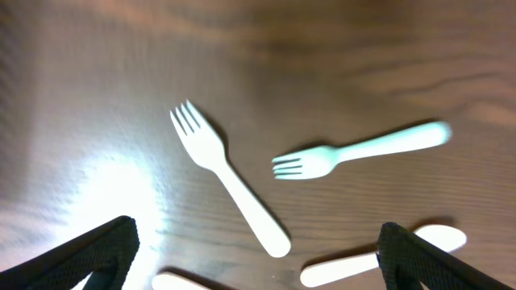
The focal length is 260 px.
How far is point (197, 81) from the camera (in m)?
0.206
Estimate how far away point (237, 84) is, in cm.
21.0
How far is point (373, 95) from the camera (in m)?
0.225
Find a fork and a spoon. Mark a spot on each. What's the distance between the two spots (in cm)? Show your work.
Fork: pixel (199, 138), depth: about 21.1 cm
Spoon: pixel (445, 237), depth: about 26.1 cm
Offset in the image plane: about 25.6 cm
Depth offset = 26.1 - 21.1 = 5.0 cm
Total distance = sqrt(offset in the image plane^2 + depth offset^2) = sqrt(25.6^2 + 5.0^2) = 26.1 cm
